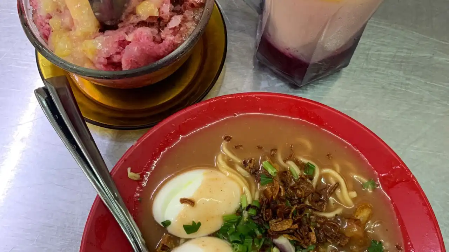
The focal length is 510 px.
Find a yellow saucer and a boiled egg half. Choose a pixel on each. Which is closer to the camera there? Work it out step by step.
Yellow saucer: pixel (155, 94), depth ≈ 36.8 cm
Boiled egg half: pixel (203, 198), depth ≈ 31.9 cm
Compare the depths: 31.9 < 36.8
Closer to the camera: boiled egg half
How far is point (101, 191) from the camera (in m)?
0.301
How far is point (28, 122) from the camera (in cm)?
38.2
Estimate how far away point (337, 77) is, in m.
0.399
